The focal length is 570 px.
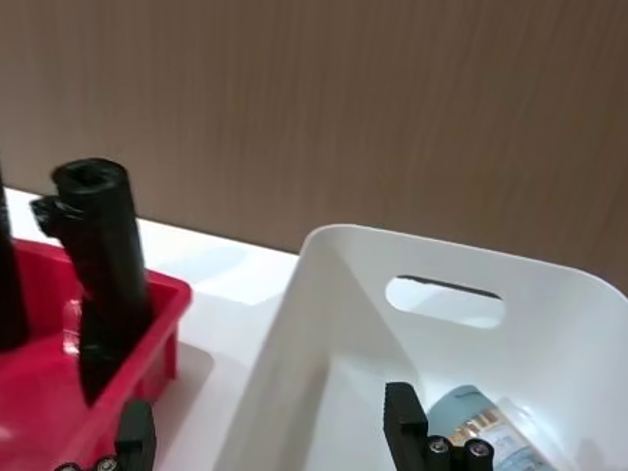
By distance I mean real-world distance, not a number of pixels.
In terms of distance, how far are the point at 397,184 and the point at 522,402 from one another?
0.666ft

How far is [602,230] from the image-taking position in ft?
1.603

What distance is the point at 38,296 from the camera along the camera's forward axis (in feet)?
1.330

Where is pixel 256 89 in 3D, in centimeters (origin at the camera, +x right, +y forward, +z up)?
(-5.1, 49.2, 12.8)

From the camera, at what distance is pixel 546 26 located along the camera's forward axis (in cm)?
42.3

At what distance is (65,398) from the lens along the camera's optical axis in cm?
36.6

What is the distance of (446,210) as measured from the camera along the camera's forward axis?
510 mm

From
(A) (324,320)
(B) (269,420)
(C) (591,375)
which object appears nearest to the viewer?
(B) (269,420)

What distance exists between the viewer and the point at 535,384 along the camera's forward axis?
402mm

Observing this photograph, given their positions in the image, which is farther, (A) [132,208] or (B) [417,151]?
(B) [417,151]

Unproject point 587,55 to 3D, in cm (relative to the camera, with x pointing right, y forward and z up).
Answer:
(19.6, 42.7, 13.0)

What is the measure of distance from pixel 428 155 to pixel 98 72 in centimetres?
31.3

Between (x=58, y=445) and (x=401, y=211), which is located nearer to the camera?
(x=58, y=445)

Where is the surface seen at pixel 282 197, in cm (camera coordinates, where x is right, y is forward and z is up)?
(-3.1, 54.0, 3.6)

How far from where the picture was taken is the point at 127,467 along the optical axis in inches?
5.42

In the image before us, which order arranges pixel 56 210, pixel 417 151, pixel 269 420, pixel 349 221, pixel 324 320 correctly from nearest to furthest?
1. pixel 56 210
2. pixel 269 420
3. pixel 324 320
4. pixel 417 151
5. pixel 349 221

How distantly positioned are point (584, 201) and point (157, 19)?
38.9 centimetres

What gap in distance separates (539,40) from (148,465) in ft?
1.331

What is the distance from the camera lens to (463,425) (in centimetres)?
34.2

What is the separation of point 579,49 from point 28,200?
1.761 feet

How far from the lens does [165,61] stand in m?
0.496

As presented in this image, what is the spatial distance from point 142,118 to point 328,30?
197mm
